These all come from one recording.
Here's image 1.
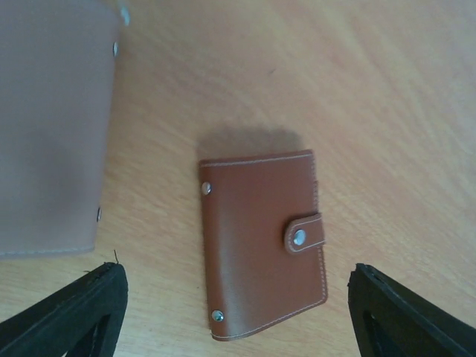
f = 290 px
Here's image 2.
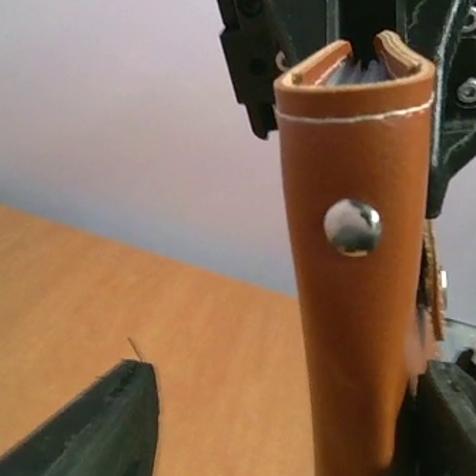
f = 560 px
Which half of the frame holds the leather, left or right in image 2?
right
